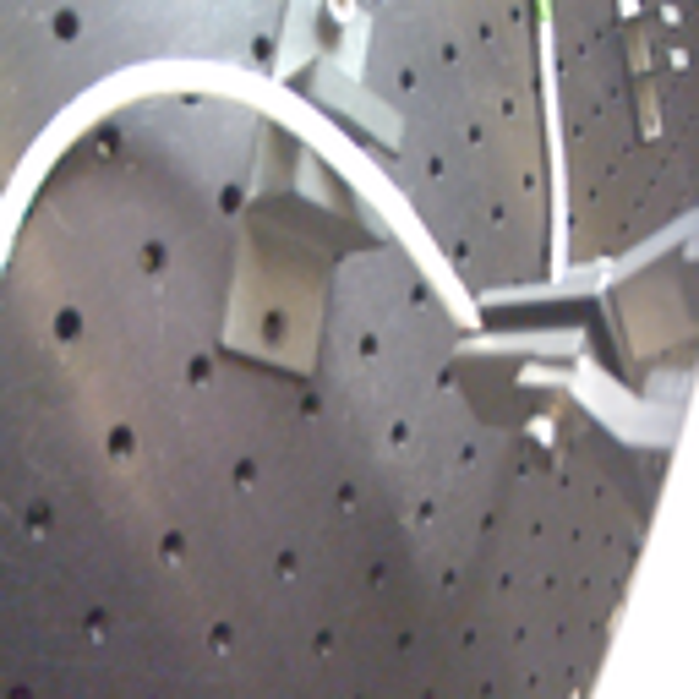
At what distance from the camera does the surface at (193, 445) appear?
Roughly 14.1 centimeters from the viewpoint.
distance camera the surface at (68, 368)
Close to 12.2 centimeters.
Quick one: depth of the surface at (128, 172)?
Its depth is about 13.0 centimeters.
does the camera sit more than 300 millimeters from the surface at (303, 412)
No
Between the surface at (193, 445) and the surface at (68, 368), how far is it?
They're about 3.5 centimeters apart.
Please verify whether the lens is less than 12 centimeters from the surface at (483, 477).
No
